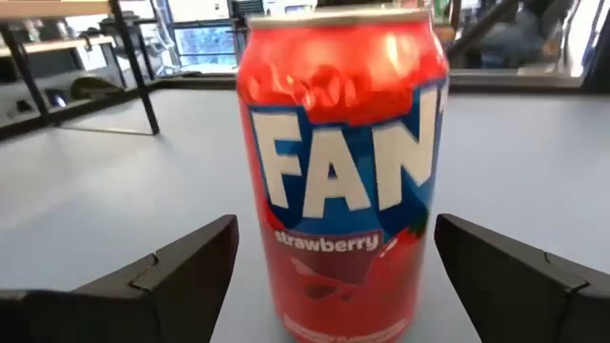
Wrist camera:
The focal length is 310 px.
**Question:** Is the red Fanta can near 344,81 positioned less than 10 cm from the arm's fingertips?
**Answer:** Yes.

